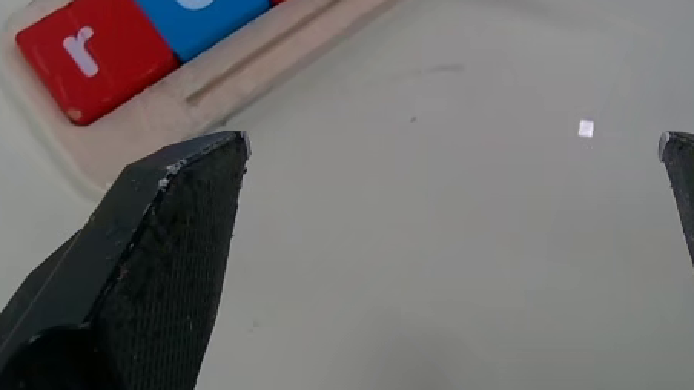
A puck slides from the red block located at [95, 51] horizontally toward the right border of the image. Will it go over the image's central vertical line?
Yes.
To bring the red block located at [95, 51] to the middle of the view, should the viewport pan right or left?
Left.
